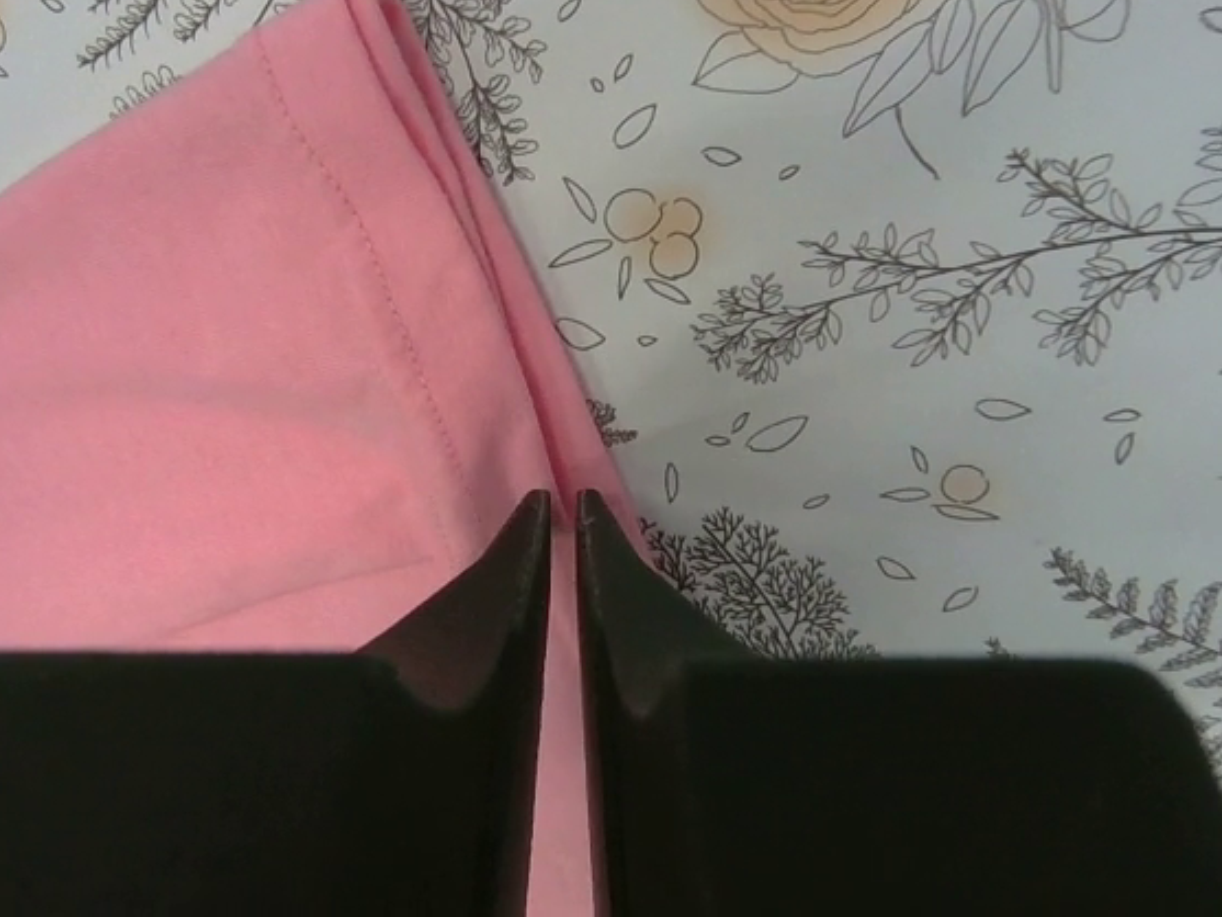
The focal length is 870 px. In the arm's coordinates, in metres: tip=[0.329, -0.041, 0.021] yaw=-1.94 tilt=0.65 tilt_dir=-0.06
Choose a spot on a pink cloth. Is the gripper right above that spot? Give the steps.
Pink cloth: at (229, 380)
Going straight down, the gripper lands at: (573, 492)
Offset right in the image: about -0.068 m
Offset up in the image: about 0.018 m
Image right, in the arm's axes = (cos(yaw), sin(yaw)) = (cos(-1.94), sin(-1.94)) = (-0.361, -0.933)
Image up, in the arm's axes = (-sin(yaw), cos(yaw)) = (0.933, -0.361)
Move = offset right * image right + offset up * image up = -0.068 * (-0.361, -0.933) + 0.018 * (0.933, -0.361) = (0.041, 0.057) m
Goal = tip + move = (0.329, -0.041) + (0.041, 0.057) = (0.370, 0.016) m
Distance to move = sqrt(0.041^2 + 0.057^2) = 0.070 m
Lined up (within 0.02 m)? 0.070 >= 0.02, so no
